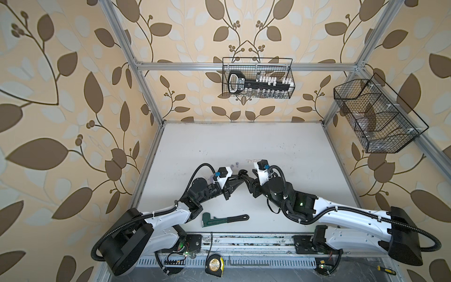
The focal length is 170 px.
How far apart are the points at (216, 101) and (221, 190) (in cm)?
63.0
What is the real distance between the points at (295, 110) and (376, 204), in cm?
67.4
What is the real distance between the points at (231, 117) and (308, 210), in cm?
83.8
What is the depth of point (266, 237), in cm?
78.1
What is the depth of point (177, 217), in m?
0.56
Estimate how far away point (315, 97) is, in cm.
110.6
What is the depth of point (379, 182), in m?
0.82
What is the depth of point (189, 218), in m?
0.62
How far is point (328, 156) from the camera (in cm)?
105.2
